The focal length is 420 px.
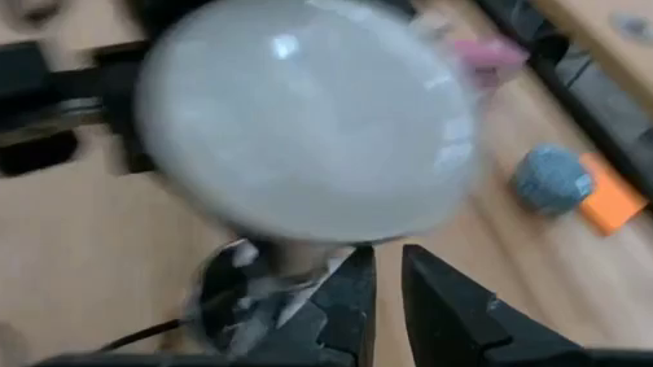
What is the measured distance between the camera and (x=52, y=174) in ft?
0.921

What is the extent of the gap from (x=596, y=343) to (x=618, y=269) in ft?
0.273

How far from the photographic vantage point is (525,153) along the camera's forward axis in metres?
0.404

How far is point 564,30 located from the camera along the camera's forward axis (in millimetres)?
545

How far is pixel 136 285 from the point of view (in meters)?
0.243

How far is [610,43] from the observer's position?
0.503m

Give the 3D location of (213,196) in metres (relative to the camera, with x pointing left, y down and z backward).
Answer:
(0.026, 0.003, -0.098)

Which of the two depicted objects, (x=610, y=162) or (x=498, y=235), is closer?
(x=498, y=235)

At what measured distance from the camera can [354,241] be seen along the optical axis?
0.345 feet

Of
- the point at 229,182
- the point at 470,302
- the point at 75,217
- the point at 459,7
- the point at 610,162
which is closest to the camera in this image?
the point at 470,302

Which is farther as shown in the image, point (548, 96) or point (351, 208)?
point (548, 96)

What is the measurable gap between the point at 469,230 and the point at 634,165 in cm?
21.8

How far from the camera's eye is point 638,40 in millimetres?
530

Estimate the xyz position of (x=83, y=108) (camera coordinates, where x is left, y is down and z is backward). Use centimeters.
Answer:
(8.2, -2.5, -14.8)

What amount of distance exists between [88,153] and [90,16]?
0.171m

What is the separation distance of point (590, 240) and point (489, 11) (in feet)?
1.198

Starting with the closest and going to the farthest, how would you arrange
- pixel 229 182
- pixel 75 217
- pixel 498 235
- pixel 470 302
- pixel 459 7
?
pixel 470 302, pixel 229 182, pixel 75 217, pixel 498 235, pixel 459 7

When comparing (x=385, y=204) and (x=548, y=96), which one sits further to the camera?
(x=548, y=96)

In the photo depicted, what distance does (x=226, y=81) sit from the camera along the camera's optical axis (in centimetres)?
10.9

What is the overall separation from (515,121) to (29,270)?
0.427 metres

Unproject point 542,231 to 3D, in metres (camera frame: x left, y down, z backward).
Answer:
(-0.177, 0.039, -0.339)

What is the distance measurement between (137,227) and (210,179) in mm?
194

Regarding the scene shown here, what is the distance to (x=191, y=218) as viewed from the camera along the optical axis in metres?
0.280
